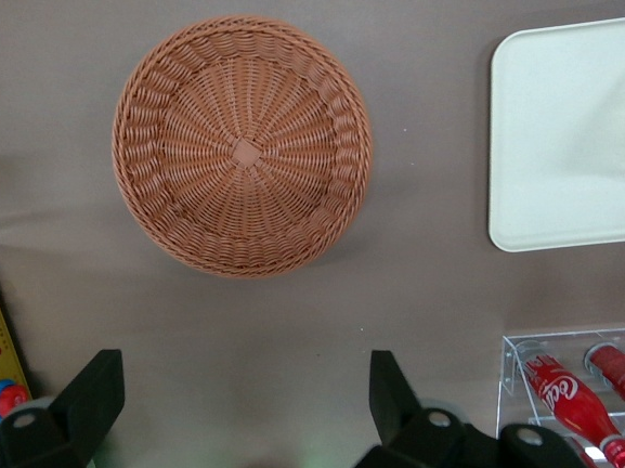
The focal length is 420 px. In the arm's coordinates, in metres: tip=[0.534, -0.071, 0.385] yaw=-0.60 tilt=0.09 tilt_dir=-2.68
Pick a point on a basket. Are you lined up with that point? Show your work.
Basket: pixel (243, 145)
Spot straight below the gripper: (282, 193)
Error right in the image ~ -0.047 m
Error up in the image ~ 0.058 m
Image right, in the arm's axes = (cos(yaw), sin(yaw)) = (cos(-0.60), sin(-0.60)) = (0.825, -0.565)
Image up, in the arm's axes = (-sin(yaw), cos(yaw)) = (0.565, 0.825)
Move = error right * image right + error up * image up = -0.047 * (0.825, -0.565) + 0.058 * (0.565, 0.825) = (-0.006, 0.074) m
Target = tip + move = (0.534, -0.071) + (-0.006, 0.074) = (0.528, 0.003) m
Distance to move = sqrt((-0.006)**2 + 0.074**2) = 0.074 m
Lined up (within 0.02 m)? 0.074 >= 0.02, so no
